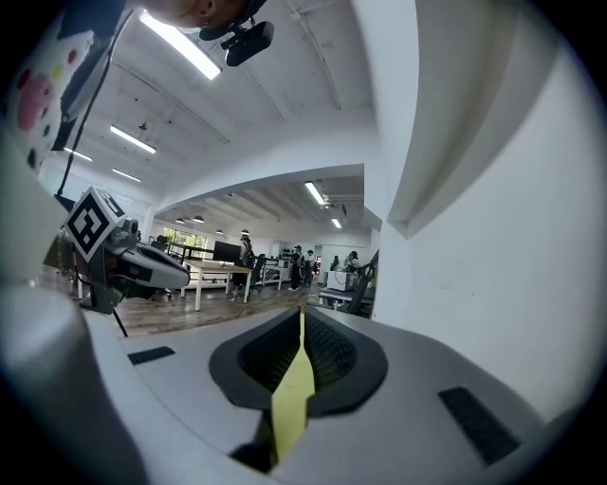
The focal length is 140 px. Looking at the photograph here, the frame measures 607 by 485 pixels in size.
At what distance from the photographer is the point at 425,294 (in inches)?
21.16

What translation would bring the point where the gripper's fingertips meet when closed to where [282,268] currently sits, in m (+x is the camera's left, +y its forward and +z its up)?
(0.778, 4.789, -1.020)

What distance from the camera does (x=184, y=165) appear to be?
365.6cm

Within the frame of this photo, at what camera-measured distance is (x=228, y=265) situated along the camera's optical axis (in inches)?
110.78

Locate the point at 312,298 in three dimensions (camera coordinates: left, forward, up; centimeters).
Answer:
(-23.9, 417.9, -187.0)

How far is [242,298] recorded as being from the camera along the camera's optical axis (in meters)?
3.10

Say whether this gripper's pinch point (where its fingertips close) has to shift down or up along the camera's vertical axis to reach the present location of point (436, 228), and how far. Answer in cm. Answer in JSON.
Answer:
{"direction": "up", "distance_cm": 9.2}

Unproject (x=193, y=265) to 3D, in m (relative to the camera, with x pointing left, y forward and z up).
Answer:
(1.906, 2.067, -0.478)

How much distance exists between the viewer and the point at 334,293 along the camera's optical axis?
177.7 centimetres

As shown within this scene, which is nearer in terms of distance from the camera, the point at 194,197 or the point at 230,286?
the point at 194,197

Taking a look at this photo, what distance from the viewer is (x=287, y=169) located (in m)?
1.70

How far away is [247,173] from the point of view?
204.0 centimetres

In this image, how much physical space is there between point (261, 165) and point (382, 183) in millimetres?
1662

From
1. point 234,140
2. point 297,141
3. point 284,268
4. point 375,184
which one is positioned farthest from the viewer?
point 284,268

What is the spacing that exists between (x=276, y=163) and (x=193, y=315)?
8.438ft

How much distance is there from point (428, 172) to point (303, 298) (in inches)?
164.55

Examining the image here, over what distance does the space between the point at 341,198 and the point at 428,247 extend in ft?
10.40

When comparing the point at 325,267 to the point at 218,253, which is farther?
the point at 325,267

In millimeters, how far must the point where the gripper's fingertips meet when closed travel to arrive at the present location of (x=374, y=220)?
1306

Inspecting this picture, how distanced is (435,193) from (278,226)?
18.300ft

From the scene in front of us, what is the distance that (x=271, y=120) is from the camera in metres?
2.09

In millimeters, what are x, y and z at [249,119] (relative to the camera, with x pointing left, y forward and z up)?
(1028, 2148, 2222)

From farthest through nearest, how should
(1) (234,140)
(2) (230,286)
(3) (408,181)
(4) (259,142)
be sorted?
(2) (230,286)
(1) (234,140)
(4) (259,142)
(3) (408,181)

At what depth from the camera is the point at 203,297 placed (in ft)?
8.24

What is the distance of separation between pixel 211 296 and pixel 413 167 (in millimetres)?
3715

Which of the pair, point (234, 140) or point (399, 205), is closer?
point (399, 205)

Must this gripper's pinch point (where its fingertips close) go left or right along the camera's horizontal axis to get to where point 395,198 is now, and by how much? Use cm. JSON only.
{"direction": "right", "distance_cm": 49.8}
